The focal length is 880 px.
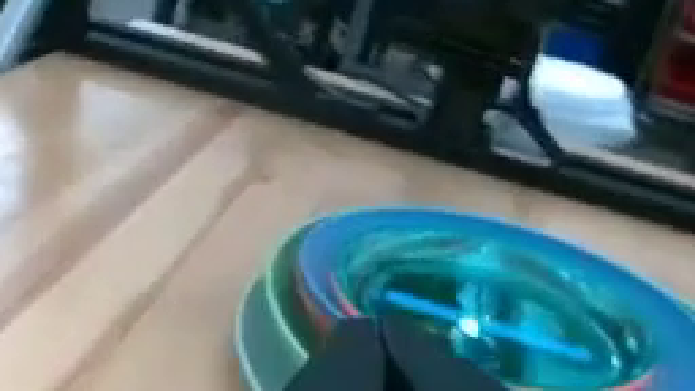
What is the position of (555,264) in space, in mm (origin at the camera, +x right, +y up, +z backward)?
(104, -35, -453)

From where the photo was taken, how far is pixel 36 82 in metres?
0.66

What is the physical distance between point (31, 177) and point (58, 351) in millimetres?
174

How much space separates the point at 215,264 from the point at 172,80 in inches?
12.19

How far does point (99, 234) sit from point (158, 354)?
0.358 ft

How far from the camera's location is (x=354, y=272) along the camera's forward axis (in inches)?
16.25

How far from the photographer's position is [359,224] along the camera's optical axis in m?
0.45

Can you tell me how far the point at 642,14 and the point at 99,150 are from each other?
3.37m

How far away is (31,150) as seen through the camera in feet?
1.76

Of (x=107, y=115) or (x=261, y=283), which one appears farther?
(x=107, y=115)

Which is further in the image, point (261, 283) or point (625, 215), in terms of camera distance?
point (625, 215)

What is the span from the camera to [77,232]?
458mm

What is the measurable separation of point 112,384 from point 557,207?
16.37 inches

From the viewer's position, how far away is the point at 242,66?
0.75 m

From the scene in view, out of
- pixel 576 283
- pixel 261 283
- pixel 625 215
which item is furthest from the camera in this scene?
pixel 625 215

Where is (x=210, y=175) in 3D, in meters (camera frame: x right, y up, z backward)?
(-0.091, 0.013, -0.572)

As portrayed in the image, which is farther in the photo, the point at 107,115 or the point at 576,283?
the point at 107,115

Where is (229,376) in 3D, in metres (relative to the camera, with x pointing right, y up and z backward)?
(-0.052, -0.078, -0.376)

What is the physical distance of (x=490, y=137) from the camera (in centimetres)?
71.8

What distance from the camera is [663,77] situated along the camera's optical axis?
362.8 cm

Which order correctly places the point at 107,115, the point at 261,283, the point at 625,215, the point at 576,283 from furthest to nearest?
1. the point at 625,215
2. the point at 107,115
3. the point at 576,283
4. the point at 261,283

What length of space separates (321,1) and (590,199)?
1714 mm

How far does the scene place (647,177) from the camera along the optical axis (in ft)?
2.45
